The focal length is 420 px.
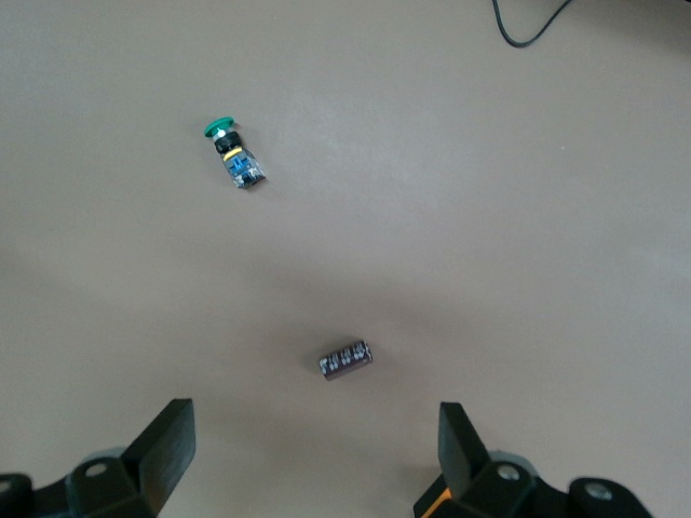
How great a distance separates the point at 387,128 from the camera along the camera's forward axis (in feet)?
1.635

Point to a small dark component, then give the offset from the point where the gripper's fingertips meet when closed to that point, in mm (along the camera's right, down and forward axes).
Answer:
(346,359), offset (8, 61, 346)

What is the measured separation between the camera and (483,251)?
515mm

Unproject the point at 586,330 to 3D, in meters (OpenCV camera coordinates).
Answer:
(0.302, 0.089, 0.525)

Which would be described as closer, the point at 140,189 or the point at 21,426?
the point at 140,189

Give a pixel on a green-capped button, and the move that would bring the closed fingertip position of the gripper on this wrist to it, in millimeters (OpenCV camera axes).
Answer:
[232, 151], offset (-119, -183, 306)

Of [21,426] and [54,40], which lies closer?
[54,40]

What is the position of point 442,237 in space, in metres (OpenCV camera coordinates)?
(0.115, -0.028, 0.514)

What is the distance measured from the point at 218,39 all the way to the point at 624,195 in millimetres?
522

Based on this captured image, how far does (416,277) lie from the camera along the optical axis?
52.0 cm

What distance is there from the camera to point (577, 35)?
0.481 meters

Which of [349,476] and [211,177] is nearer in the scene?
[211,177]

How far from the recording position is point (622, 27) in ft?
1.572

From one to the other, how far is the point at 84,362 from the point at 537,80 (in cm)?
66.6

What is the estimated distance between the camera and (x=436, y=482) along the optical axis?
0.546 m

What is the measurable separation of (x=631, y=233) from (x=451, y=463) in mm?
502

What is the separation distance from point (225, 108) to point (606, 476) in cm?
68.1

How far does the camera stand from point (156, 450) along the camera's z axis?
0.119 metres

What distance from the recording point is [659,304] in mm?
519
